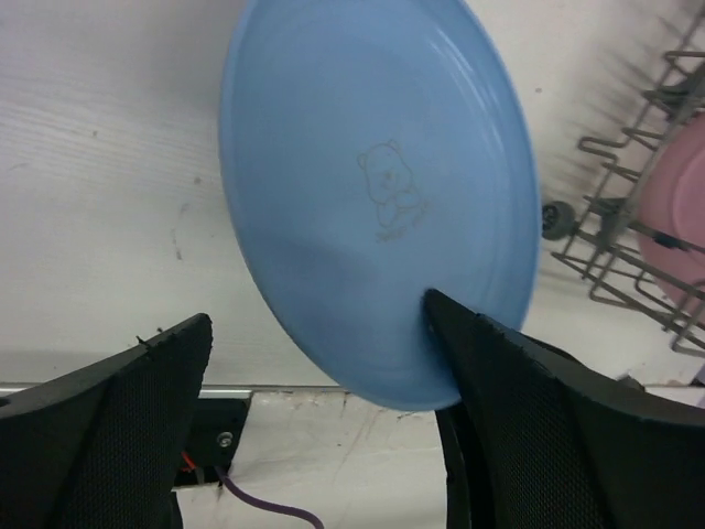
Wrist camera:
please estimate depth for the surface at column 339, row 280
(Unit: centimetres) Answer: Somewhere near 18.2 centimetres.
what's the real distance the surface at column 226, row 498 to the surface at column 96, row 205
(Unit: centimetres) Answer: Best guess: 32.3 centimetres.
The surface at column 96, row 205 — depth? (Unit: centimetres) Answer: That's 26.1 centimetres.
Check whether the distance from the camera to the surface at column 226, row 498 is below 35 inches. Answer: Yes.
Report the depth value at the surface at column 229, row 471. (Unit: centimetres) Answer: Roughly 41.1 centimetres.
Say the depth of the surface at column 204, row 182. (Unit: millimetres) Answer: Looks like 278 millimetres.
